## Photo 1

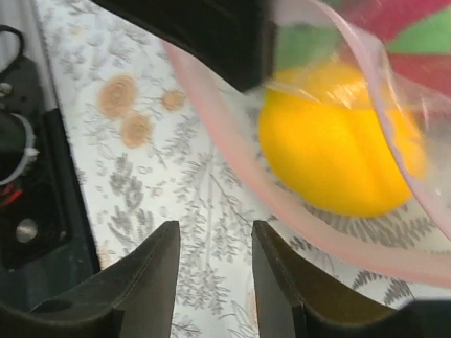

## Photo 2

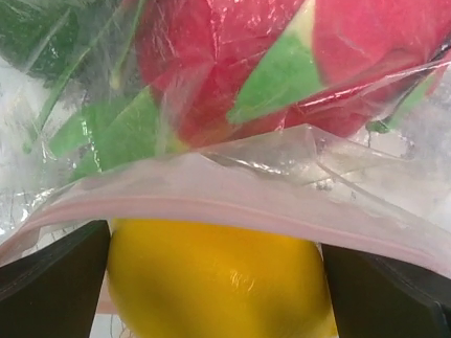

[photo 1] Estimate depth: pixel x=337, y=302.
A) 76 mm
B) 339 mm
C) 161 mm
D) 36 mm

A)

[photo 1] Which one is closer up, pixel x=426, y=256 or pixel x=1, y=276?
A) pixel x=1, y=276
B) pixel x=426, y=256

B)

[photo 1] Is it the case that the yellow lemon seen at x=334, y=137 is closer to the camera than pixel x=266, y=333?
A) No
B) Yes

A)

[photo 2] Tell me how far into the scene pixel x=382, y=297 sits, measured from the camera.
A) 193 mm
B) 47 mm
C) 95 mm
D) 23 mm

C)

